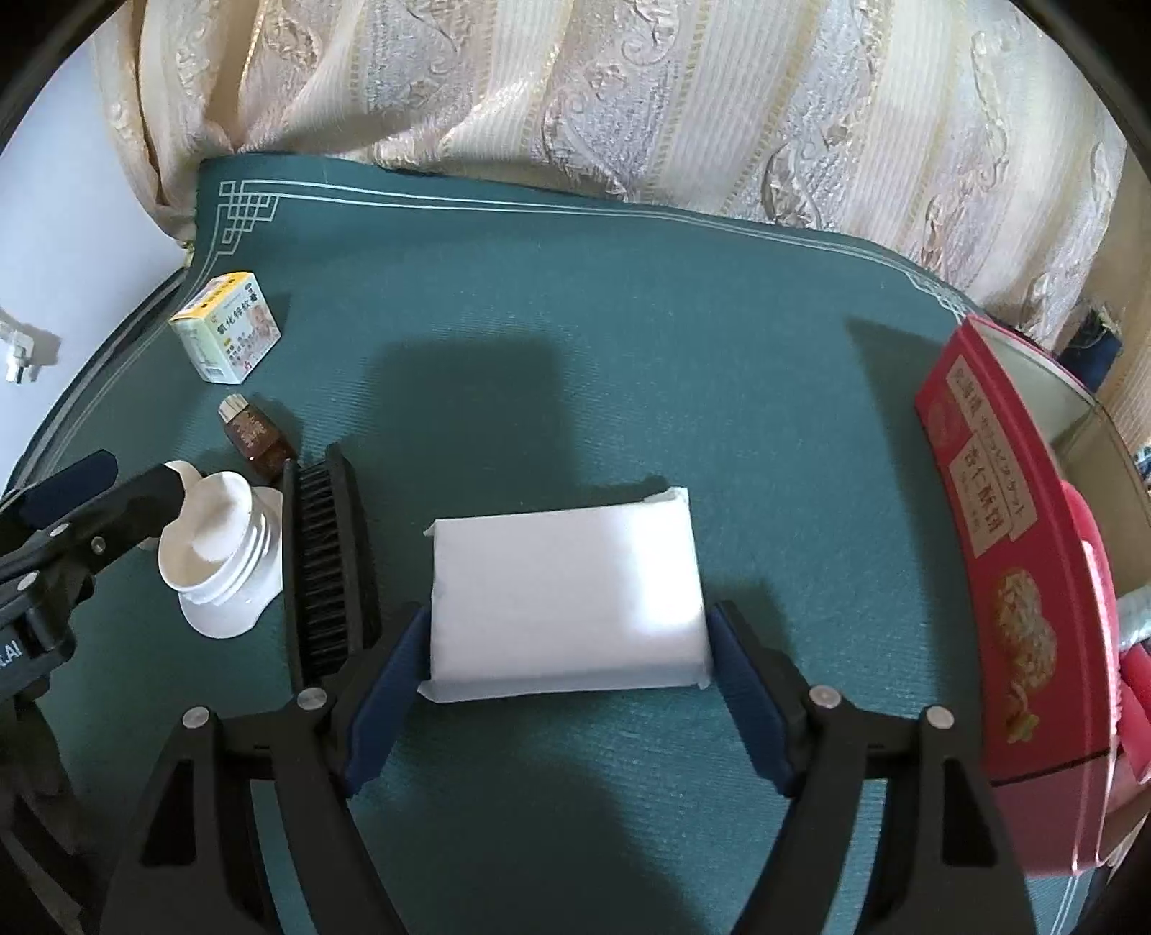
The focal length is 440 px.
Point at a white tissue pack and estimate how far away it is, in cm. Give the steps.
Pixel: (589, 598)
Endpoints: (431, 602), (700, 586)
Size in the image = √((700 − 431)² + (602 − 586)²) = 269 px
Actual size ≈ 7.0 cm
Distance from the camera = focal length × actual size / size in the image = 440 × 7.0 / 269 = 11.4 cm
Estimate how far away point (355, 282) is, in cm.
24.8
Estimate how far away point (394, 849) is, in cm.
8.3
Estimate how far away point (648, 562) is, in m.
0.114
